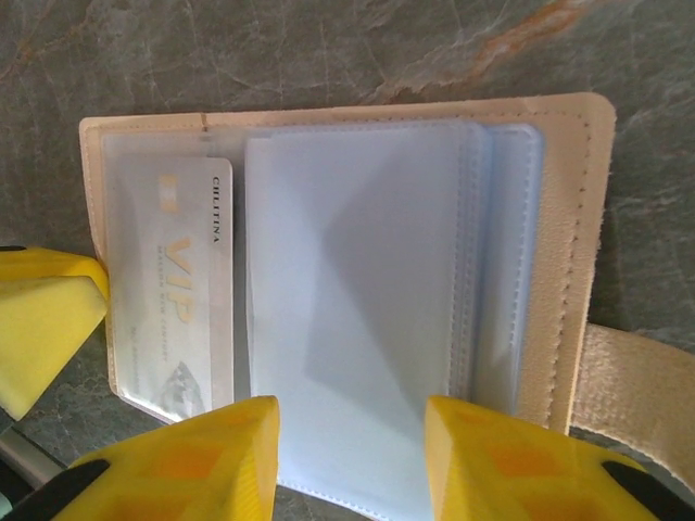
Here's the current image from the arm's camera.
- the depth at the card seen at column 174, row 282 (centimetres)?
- 12.9 centimetres
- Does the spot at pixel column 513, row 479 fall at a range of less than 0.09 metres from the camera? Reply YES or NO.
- YES
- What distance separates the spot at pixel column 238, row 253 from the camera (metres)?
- 0.116 metres
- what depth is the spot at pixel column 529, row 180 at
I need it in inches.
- 3.1 inches
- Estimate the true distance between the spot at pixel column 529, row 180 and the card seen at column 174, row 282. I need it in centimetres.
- 10.3 centimetres
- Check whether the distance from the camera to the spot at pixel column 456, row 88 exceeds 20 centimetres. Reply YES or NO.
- NO
